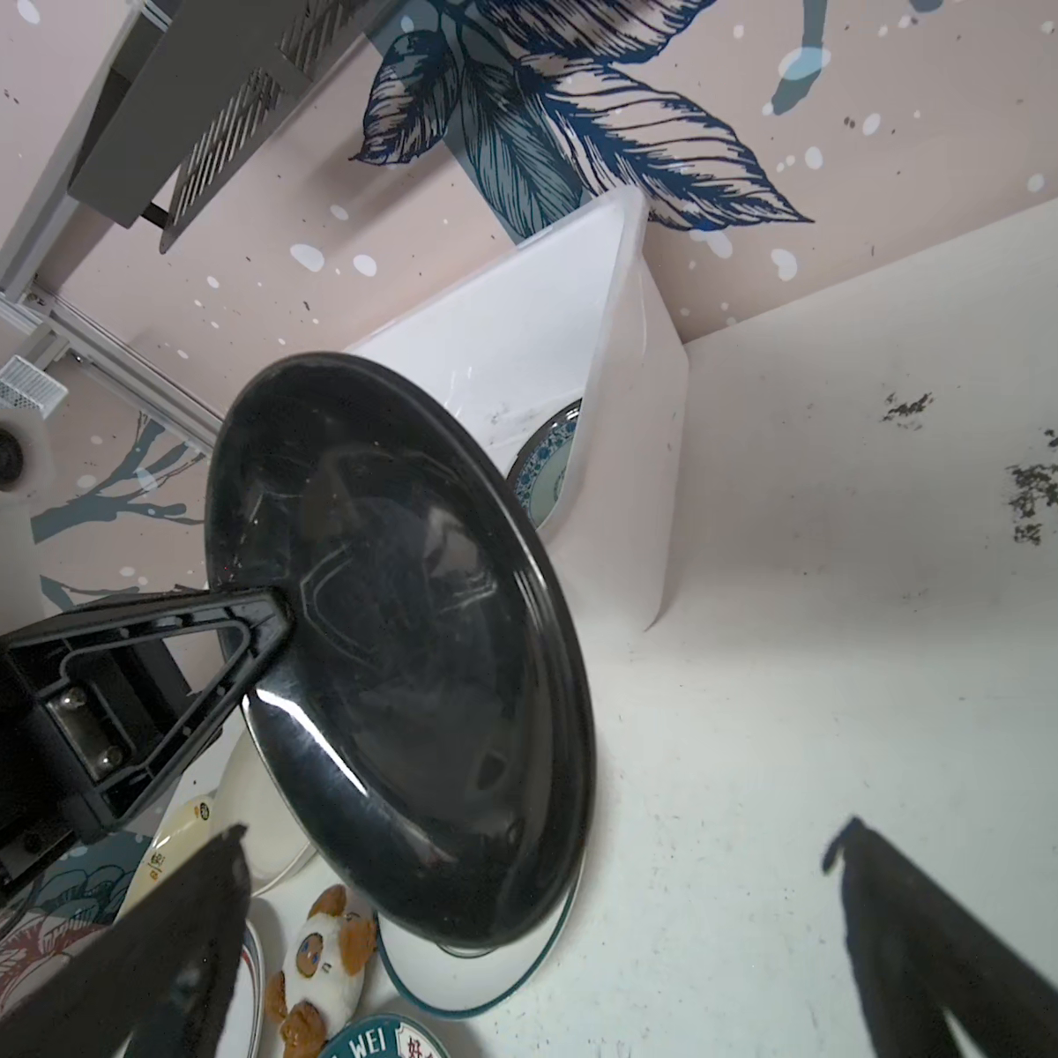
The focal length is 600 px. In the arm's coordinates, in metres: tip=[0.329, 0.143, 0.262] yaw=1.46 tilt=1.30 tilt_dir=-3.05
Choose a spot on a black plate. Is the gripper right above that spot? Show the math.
Black plate: at (417, 714)
Spot straight below the gripper: (898, 1020)
Error right in the image: about -0.061 m
Error up in the image: about 0.052 m
Image right, in the arm's axes = (cos(yaw), sin(yaw)) = (cos(1.46), sin(1.46)) = (0.111, 0.994)
Image up, in the arm's axes = (-sin(yaw), cos(yaw)) = (-0.994, 0.111)
Move = error right * image right + error up * image up = -0.061 * (0.111, 0.994) + 0.052 * (-0.994, 0.111) = (-0.058, -0.055) m
Goal = tip + move = (0.329, 0.143) + (-0.058, -0.055) = (0.271, 0.088) m
Length of the move = sqrt((-0.058)^2 + (-0.055)^2) = 0.080 m
Lined up (within 0.02 m)? 0.080 >= 0.02, so no
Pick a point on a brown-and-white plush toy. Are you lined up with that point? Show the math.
Brown-and-white plush toy: at (316, 986)
Spot straight below the gripper: (898, 1020)
Error right in the image: about -0.332 m
Error up in the image: about 0.036 m
Image right, in the arm's axes = (cos(yaw), sin(yaw)) = (cos(1.46), sin(1.46)) = (0.111, 0.994)
Image up, in the arm's axes = (-sin(yaw), cos(yaw)) = (-0.994, 0.111)
Move = error right * image right + error up * image up = -0.332 * (0.111, 0.994) + 0.036 * (-0.994, 0.111) = (-0.073, -0.326) m
Goal = tip + move = (0.329, 0.143) + (-0.073, -0.326) = (0.256, -0.183) m
Length of the move = sqrt((-0.073)^2 + (-0.326)^2) = 0.334 m
Lined up (within 0.02 m)? 0.334 >= 0.02, so no
